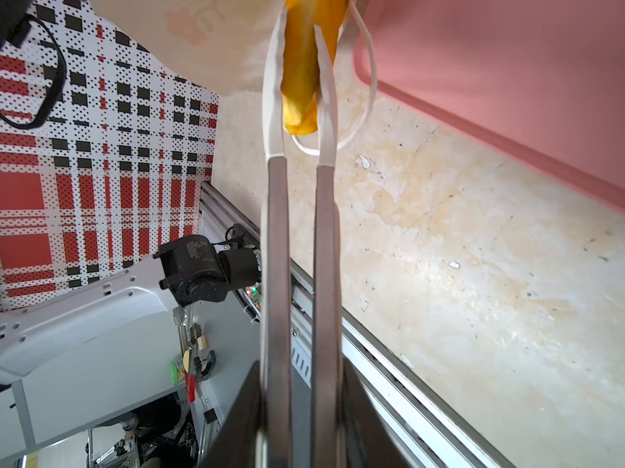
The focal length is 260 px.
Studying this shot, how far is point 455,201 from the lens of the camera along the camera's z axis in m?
0.218

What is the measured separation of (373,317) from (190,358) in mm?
636

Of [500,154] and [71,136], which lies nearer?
[500,154]

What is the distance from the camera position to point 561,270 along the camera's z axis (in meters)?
0.175

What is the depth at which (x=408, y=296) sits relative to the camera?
255 mm

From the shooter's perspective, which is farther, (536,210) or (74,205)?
(74,205)

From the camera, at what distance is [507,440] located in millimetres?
205

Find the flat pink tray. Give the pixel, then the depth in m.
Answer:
(526, 81), 0.178 m

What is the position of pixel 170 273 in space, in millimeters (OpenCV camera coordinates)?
(-188, 50, 338)

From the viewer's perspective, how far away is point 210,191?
2.004ft

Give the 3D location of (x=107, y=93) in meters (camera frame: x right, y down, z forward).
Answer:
(-0.388, -0.249, 0.469)

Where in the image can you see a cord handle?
[374, 64]

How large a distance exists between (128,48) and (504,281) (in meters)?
0.655

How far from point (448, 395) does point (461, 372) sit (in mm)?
26

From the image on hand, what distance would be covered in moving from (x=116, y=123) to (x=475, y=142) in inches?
23.84

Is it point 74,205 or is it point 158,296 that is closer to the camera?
point 158,296

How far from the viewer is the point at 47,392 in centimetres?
64.9

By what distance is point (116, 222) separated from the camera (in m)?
0.563

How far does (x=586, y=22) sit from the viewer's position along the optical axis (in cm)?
15.6
